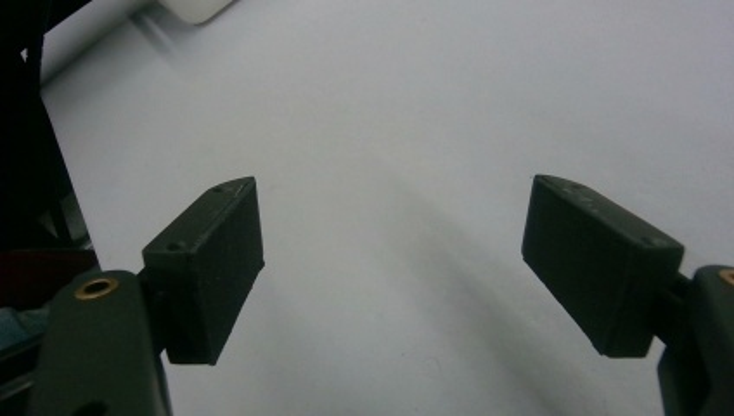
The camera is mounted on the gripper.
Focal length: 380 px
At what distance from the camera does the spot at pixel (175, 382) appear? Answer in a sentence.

Measured from the camera, the spot at pixel (175, 382) is 16.2 centimetres away.

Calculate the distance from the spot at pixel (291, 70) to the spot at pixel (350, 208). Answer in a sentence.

The real-world distance between the spot at pixel (291, 70) and the spot at pixel (350, 208) is approximately 12.8 centimetres.

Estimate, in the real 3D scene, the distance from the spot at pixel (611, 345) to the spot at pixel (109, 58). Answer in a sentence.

The Euclidean distance from the spot at pixel (611, 345) to the spot at pixel (109, 58) measures 44.2 centimetres.

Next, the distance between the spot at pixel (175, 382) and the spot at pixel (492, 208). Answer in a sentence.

Between the spot at pixel (175, 382) and the spot at pixel (492, 208), the distance is 15.6 centimetres.

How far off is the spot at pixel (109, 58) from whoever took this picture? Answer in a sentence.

The distance between the lens and the spot at pixel (109, 58) is 35.7 centimetres.

